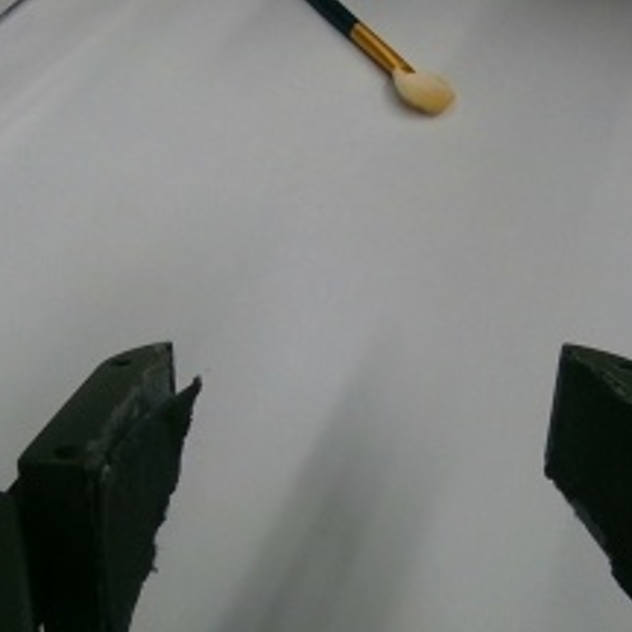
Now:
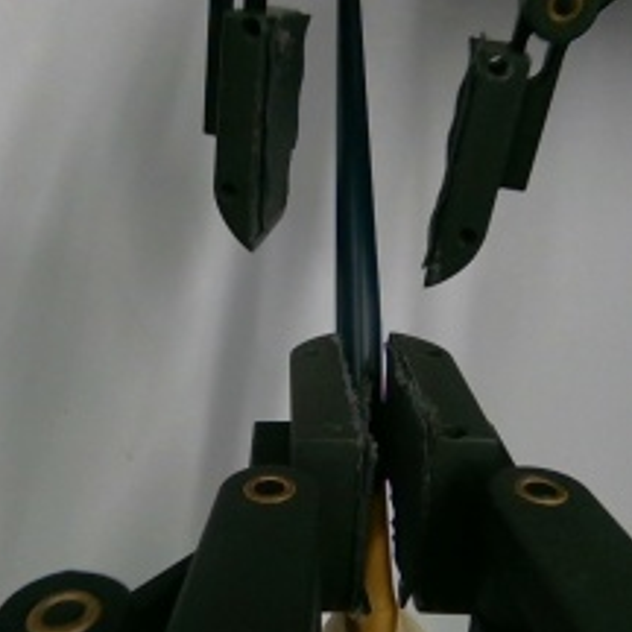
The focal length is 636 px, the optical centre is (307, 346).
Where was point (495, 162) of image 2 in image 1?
moved
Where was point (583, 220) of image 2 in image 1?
out of view
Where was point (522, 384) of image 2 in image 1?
out of view
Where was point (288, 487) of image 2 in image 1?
on the gripper
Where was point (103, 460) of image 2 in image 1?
[333, 138]
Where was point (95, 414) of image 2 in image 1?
[333, 115]
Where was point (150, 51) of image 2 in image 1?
out of view
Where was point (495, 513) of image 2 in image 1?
on the gripper
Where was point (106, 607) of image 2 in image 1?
on the gripper
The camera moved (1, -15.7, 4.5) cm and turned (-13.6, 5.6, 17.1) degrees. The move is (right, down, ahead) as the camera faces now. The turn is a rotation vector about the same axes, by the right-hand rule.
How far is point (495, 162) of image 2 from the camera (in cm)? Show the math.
Match in image 1: it moved, so can't triangulate
Depth by eye ≈ 9.2 cm
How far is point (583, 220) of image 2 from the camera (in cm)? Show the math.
Match in image 1: out of view, so can't triangulate
Depth by eye ≈ 20.0 cm
